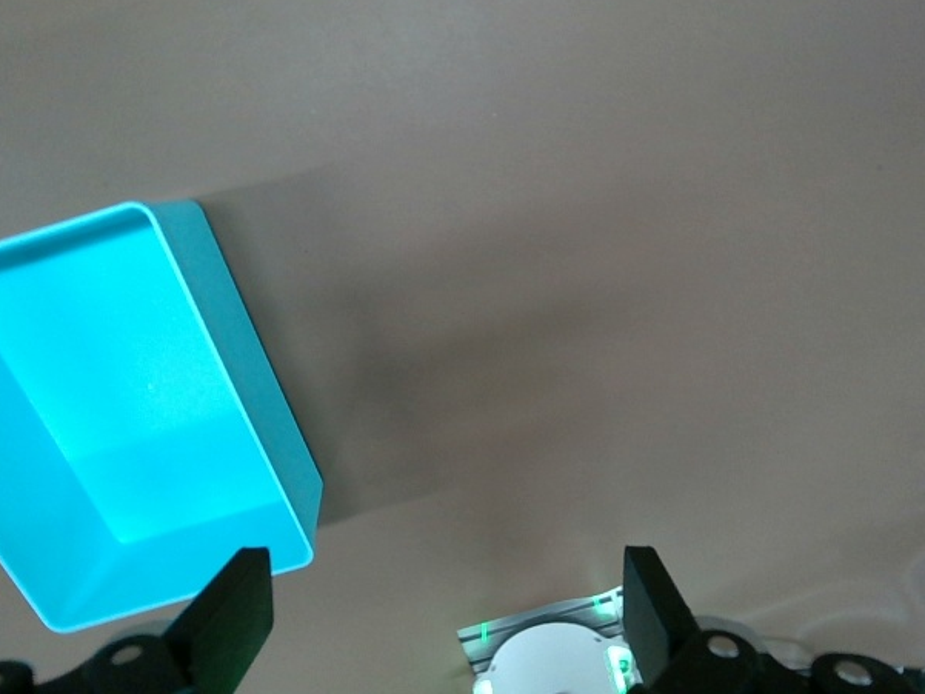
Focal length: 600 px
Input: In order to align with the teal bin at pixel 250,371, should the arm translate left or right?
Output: My answer: left.
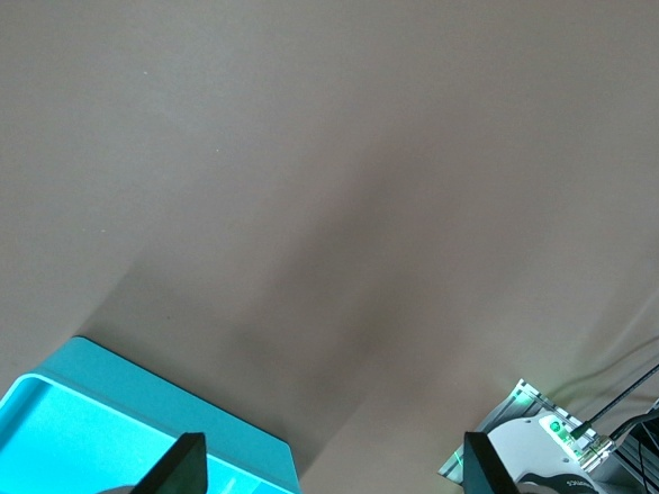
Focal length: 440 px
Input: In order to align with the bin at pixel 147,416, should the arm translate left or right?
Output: My answer: left.
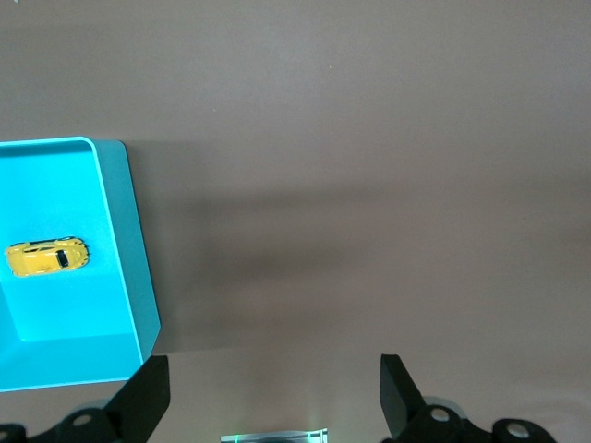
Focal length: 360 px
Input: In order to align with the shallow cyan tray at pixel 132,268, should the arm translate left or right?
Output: My answer: left.
